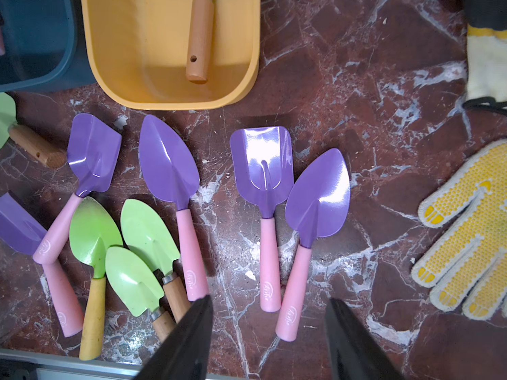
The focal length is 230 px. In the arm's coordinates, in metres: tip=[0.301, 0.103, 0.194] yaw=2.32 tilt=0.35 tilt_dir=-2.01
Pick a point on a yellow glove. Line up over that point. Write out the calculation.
Yellow glove: pixel (500, 226)
Spot straight below the gripper: (289, 201)
Offset right in the image ≈ 0.229 m
Offset up in the image ≈ -0.019 m
Image right, in the arm's axes = (cos(yaw), sin(yaw)) = (cos(2.32), sin(2.32)) = (-0.681, 0.732)
Image up, in the arm's axes = (-sin(yaw), cos(yaw)) = (-0.732, -0.681)
Move = offset right × image right + offset up × image up = 0.229 × (-0.681, 0.732) + (-0.019) × (-0.732, -0.681) = (-0.142, 0.181) m
Target = tip + move = (0.301, 0.103) + (-0.142, 0.181) = (0.159, 0.284) m
Distance to move = √((-0.142)² + 0.181²) = 0.230 m
Lined up before moving (within 0.02 m)? 0.230 ≥ 0.02, so no
